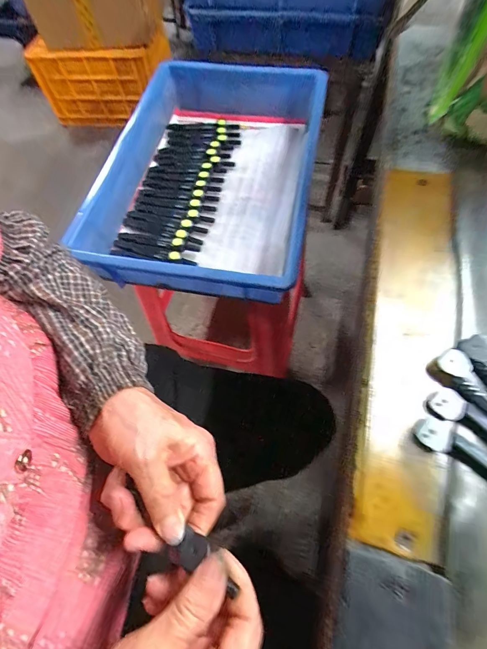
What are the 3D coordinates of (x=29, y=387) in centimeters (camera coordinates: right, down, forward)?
(-14.1, 4.1, 20.7)

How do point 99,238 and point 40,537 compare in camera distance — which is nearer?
point 40,537

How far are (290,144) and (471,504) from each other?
592 mm

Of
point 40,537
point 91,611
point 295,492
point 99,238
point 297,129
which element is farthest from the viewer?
point 295,492

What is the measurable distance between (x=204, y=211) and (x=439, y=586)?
0.479 m

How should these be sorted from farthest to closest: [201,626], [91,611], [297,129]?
[297,129]
[91,611]
[201,626]

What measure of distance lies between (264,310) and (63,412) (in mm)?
531

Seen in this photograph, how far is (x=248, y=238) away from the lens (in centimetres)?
45.7

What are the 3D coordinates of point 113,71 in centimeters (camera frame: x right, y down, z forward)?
(-58.4, -113.8, 141.3)

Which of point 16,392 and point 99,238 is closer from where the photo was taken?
point 16,392

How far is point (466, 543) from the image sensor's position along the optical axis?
0.160 metres

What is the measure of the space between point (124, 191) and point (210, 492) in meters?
0.463

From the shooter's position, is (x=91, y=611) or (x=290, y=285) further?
(x=290, y=285)

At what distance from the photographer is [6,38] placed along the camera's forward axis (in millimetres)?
1790

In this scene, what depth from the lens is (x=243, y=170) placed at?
544 mm

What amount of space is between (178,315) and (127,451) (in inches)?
30.79

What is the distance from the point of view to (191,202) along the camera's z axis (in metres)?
0.493

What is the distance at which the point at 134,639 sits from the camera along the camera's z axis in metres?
0.165

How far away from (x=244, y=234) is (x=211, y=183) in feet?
0.409

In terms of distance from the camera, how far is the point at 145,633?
16.6 cm

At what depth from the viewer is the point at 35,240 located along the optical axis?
0.305m

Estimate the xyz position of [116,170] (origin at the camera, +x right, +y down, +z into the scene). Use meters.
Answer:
(-0.197, -0.239, 0.489)

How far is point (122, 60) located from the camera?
1402 millimetres
